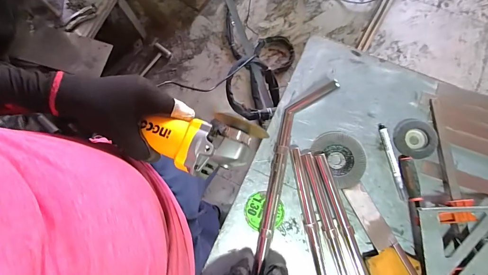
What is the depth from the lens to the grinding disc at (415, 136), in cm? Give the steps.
Edges: (392, 138), (437, 138)
Actual size across the line of sight: about 7.8 cm
Size in pixels = 437 - 392 = 45 px
Focal length: about 290 px
Distance from the camera = focal length * actual size / size in pixels = 290 * 7.8 / 45 = 50.3 cm
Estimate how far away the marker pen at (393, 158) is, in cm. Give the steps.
Edges: (380, 123), (405, 200)
Actual size across the line of sight: about 14.0 cm
Size in pixels = sqrt((405 - 380)^2 + (200 - 123)^2) = 81 px
Distance from the camera = focal length * actual size / size in pixels = 290 * 14.0 / 81 = 50.1 cm
